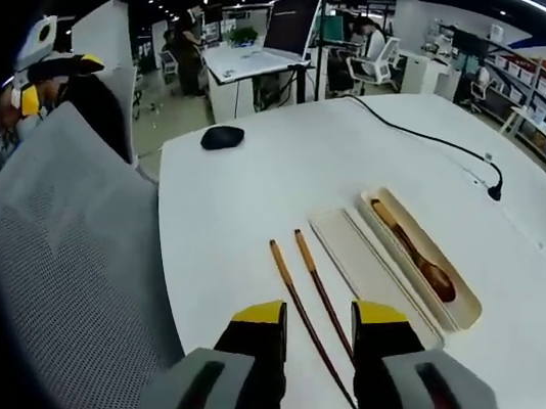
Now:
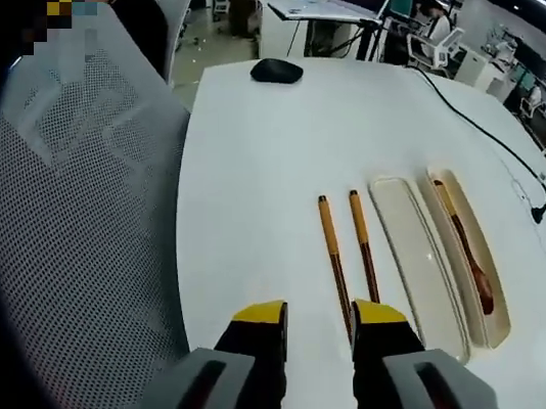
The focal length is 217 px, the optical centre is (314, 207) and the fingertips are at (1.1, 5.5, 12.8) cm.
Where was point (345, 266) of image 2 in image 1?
[300, 292]
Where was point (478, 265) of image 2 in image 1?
[427, 260]
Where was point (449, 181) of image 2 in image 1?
[385, 197]
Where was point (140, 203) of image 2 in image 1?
[131, 271]
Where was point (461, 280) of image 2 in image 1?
[412, 278]
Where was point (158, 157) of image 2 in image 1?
[138, 229]
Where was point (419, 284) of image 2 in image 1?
[371, 291]
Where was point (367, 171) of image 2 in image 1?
[308, 209]
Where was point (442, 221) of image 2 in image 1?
[382, 234]
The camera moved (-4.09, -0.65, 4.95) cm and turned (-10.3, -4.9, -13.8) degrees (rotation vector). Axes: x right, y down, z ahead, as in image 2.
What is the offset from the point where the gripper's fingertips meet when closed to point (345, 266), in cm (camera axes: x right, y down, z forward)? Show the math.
Same point in image 1: (300, 292)
Lens distortion: too large to triangulate
Depth by eye ≈ 19.3 cm
Right of the camera ≈ 2.9 cm
Down from the camera ≈ 5.4 cm
Offset = (right, down, depth) - fingertips = (2.9, 5.4, 19.3) - (1.1, 5.5, 12.8) = (1.8, -0.1, 6.5) cm
Between the fingers? no
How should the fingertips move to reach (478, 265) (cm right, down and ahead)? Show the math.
Same point in image 1: (427, 260)
Lens distortion: too large to triangulate
Depth by eye ≈ 18.7 cm
Right of the camera ≈ 18.4 cm
Down from the camera ≈ 6.5 cm
Offset = (right, down, depth) - fingertips = (18.4, 6.5, 18.7) - (1.1, 5.5, 12.8) = (17.3, 1.0, 5.9) cm
Between the fingers? no
